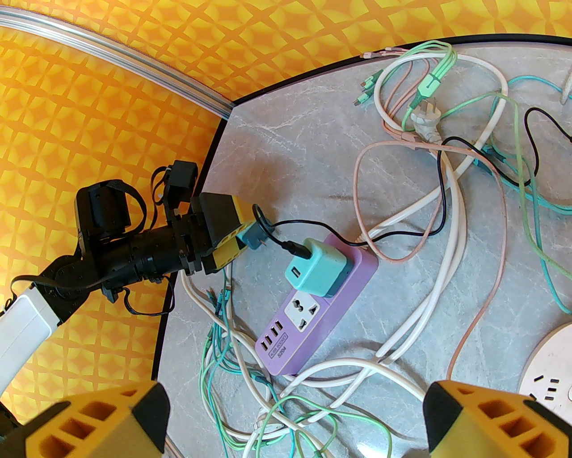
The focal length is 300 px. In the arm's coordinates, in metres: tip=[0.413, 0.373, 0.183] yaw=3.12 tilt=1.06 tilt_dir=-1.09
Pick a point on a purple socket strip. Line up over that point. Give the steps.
Purple socket strip: pixel (331, 308)
Where the gripper would land: (432, 366)
Gap right in the image ≈ -0.084 m
Gap up in the image ≈ 0.062 m
Image right, in the arm's axes = (cos(yaw), sin(yaw)) = (cos(3.12), sin(3.12)) = (-1.000, 0.022)
Image up, in the arm's axes = (-sin(yaw), cos(yaw)) = (-0.022, -1.000)
Move = gap right × image right + gap up × image up = -0.084 × (-1.000, 0.022) + 0.062 × (-0.022, -1.000) = (0.083, -0.064) m
Target = tip + move = (0.413, 0.373) + (0.083, -0.064) = (0.496, 0.309) m
Length of the move = √(0.083² + (-0.064)²) = 0.105 m
Already lined up (within 0.02 m)? 0.105 ≥ 0.02, so no
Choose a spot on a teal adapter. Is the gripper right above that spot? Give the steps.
Teal adapter: pixel (317, 272)
Where the gripper would land: (432, 366)
Gap right in the image ≈ -0.067 m
Gap up in the image ≈ 0.082 m
Image right, in the arm's axes = (cos(yaw), sin(yaw)) = (cos(3.12), sin(3.12)) = (-1.000, 0.022)
Image up, in the arm's axes = (-sin(yaw), cos(yaw)) = (-0.022, -1.000)
Move = gap right × image right + gap up × image up = -0.067 × (-1.000, 0.022) + 0.082 × (-0.022, -1.000) = (0.065, -0.083) m
Target = tip + move = (0.413, 0.373) + (0.065, -0.083) = (0.478, 0.290) m
Length of the move = √(0.065² + (-0.083)²) = 0.105 m
Lined up (within 0.02 m)? 0.105 ≥ 0.02, so no
